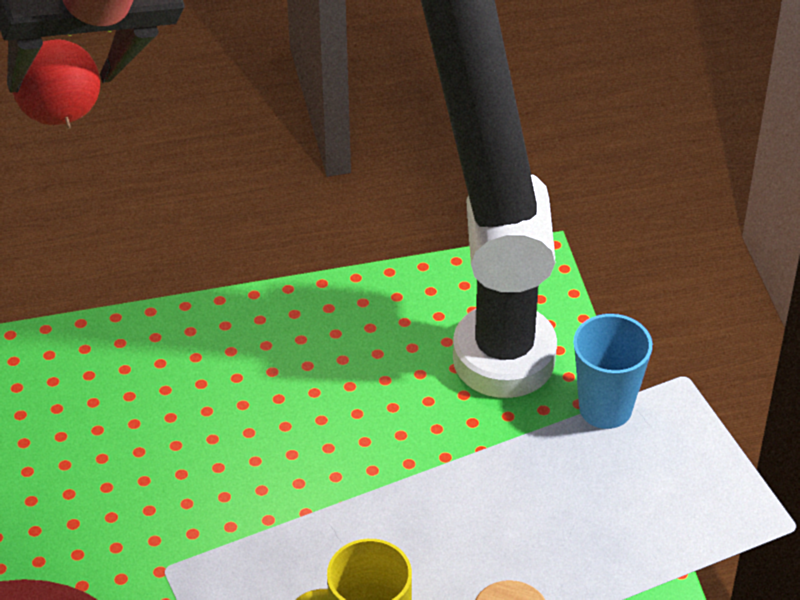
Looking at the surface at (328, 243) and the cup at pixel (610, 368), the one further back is the surface at (328, 243).
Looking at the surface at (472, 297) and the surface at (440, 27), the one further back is the surface at (472, 297).
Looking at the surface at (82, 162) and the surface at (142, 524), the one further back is the surface at (82, 162).
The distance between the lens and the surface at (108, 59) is 1.75 m.
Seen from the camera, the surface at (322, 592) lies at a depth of 1.75 m.
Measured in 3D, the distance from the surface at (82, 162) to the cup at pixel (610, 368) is 1.66 m.
